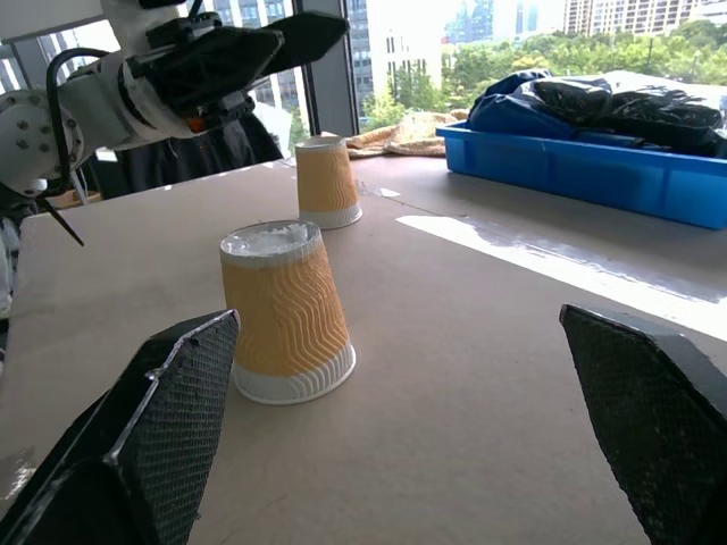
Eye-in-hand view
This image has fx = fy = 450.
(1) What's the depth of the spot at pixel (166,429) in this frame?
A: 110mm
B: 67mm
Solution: B
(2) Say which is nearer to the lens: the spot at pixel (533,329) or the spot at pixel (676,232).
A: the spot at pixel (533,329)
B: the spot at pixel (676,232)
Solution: A
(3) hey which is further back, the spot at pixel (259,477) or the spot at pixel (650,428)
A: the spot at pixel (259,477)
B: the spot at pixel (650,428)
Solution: A
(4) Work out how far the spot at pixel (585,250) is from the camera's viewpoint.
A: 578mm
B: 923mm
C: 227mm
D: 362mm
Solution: D
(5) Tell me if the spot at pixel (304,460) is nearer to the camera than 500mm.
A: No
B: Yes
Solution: B
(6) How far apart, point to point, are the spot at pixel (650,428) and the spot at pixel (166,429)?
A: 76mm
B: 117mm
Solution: A
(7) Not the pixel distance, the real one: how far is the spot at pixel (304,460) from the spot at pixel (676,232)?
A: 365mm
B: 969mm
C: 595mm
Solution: A
